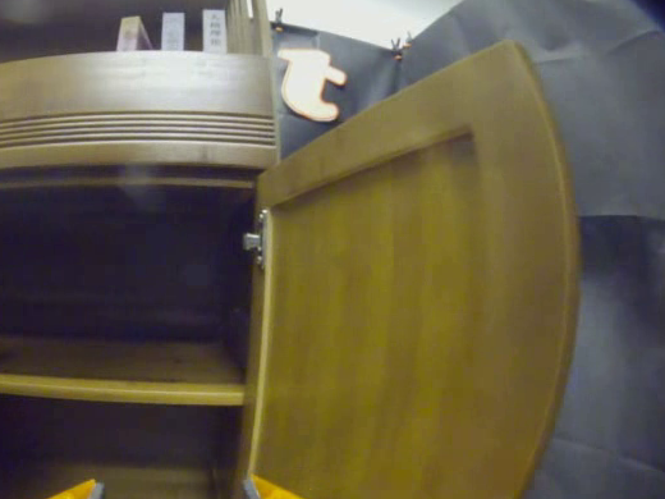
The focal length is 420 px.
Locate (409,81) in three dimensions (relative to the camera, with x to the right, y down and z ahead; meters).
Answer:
(0.311, -0.632, 1.273)

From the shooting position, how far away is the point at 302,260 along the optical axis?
0.285 metres

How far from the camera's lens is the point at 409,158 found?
0.593ft

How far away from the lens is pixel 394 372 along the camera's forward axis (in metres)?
0.180

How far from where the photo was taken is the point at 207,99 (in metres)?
0.362

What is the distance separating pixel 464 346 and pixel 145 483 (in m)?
0.667

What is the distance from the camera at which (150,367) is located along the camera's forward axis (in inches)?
16.30

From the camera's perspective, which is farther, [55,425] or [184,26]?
[184,26]

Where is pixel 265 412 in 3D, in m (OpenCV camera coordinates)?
(-0.051, 0.155, 0.320)

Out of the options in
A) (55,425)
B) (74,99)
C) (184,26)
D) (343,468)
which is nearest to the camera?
(343,468)

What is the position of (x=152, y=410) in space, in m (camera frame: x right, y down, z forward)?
(-0.314, 0.331, 0.637)

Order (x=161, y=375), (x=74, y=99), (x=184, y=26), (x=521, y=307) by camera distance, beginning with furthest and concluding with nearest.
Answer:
(x=184, y=26)
(x=161, y=375)
(x=74, y=99)
(x=521, y=307)

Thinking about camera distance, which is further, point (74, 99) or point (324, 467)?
point (74, 99)

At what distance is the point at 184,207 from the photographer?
1.673ft

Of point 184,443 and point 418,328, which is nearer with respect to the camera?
point 418,328

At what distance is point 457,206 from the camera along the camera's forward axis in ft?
0.510

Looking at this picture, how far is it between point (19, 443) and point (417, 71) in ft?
5.103

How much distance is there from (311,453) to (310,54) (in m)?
1.262

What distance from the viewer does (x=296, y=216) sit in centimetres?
29.7

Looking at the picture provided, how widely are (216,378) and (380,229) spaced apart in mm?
297

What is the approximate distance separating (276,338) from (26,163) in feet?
0.934

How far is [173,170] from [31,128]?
146mm

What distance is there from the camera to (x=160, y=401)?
12.80 inches
